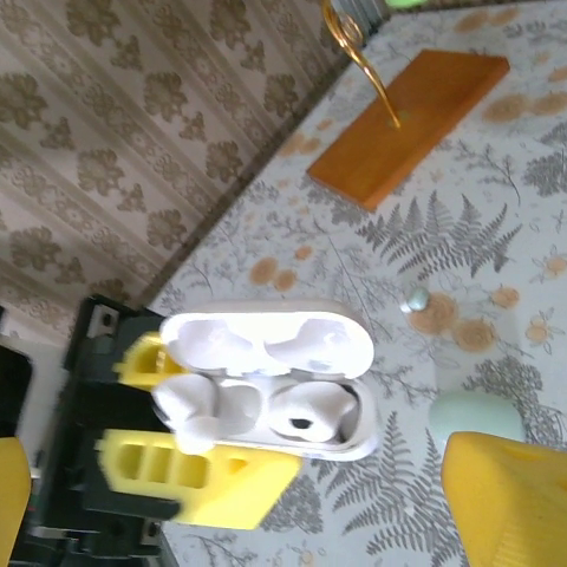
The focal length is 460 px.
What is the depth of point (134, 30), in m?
0.60
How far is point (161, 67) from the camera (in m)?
0.64
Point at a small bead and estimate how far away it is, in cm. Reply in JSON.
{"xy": [416, 300], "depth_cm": 40.2}
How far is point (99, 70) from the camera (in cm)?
59.9
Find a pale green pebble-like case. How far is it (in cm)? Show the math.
Position in the image: (475, 419)
Endpoints: (429, 425), (517, 411)
Apparent span = sqrt((517 - 429)**2 + (425 - 411)**2) = 89 px
Real span ~ 5.7 cm
Depth = focal length * real span / apparent span = 460 * 5.7 / 89 = 29.5 cm
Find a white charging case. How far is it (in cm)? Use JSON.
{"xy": [265, 376], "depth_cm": 13.2}
